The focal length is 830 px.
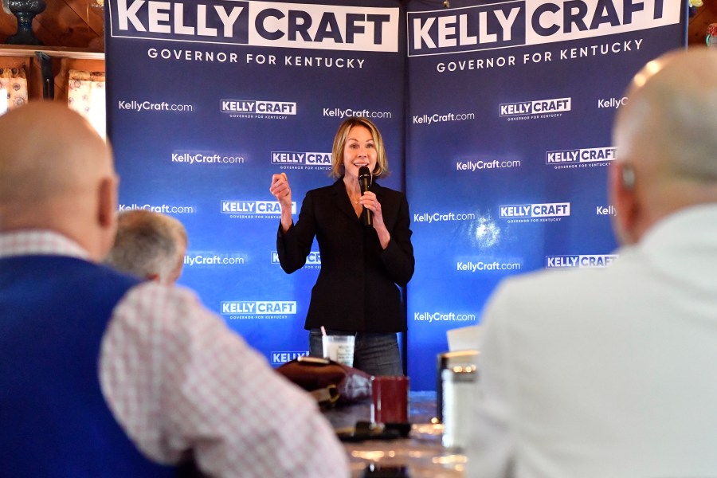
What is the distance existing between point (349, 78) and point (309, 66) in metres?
0.26

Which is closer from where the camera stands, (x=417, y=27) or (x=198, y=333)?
(x=198, y=333)

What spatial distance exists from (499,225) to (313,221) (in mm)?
1448

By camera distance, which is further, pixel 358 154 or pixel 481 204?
pixel 481 204

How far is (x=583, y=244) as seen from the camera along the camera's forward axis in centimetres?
482

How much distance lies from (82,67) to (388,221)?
326 centimetres

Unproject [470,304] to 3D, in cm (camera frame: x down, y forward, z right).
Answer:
(40, 511, 69)

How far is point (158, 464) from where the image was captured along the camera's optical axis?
3.81 feet

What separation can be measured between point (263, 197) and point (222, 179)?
0.27 metres

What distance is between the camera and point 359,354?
387cm

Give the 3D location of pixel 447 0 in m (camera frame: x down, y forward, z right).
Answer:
(-1.46, 5.08, 0.54)

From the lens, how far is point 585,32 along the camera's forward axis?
4.86 m

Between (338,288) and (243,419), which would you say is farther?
(338,288)

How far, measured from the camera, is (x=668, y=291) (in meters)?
0.98

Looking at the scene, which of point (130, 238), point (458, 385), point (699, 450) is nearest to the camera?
point (699, 450)

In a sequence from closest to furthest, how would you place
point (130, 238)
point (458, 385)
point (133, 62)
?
point (458, 385), point (130, 238), point (133, 62)

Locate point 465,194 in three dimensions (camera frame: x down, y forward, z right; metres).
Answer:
(-0.27, 5.12, 0.66)

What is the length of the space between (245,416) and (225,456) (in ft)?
0.20

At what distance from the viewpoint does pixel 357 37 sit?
517cm

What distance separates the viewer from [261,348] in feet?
16.6

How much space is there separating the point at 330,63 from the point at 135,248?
3149 mm

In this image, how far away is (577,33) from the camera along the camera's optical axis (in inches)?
192

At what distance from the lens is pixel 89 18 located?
621 cm
